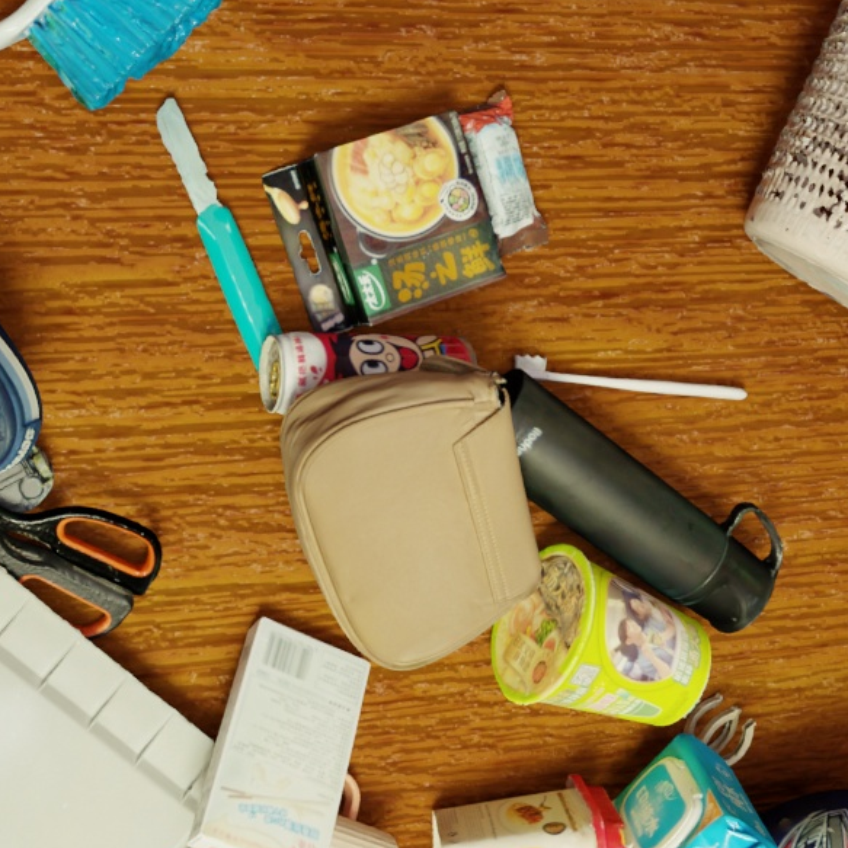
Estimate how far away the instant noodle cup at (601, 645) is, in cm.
91.8
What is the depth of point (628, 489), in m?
0.888
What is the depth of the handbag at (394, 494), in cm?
84.5
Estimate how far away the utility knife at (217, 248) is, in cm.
85.5
